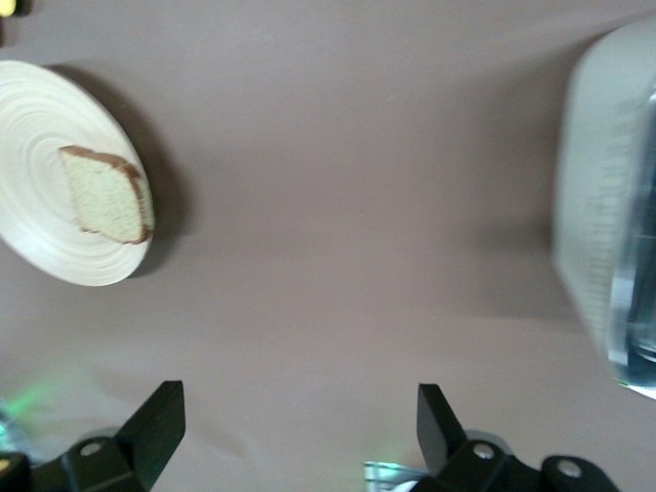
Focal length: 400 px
For a student exercise: find the displacement, in the gripper frame, from the fingertips to the bread. Answer in cm. Format: JSON Count left and down and forward as positive. Answer: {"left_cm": 25.1, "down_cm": -9.6, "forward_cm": 32.1}
